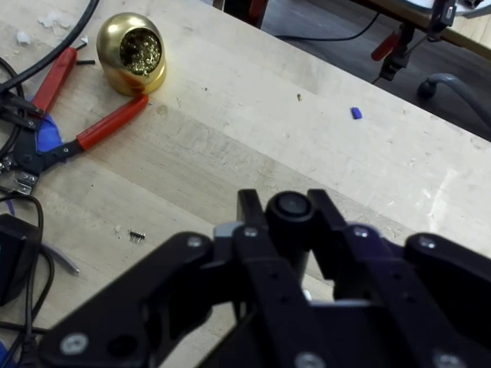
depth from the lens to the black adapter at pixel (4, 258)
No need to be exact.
Maybe 33 cm.
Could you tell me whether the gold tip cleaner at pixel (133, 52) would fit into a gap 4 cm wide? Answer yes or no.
no
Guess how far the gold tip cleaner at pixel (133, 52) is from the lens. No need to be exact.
38 cm, roughly.
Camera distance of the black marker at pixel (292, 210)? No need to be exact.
I'd estimate 14 cm.
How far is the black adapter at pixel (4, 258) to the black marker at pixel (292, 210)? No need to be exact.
Straight line: 29 cm.
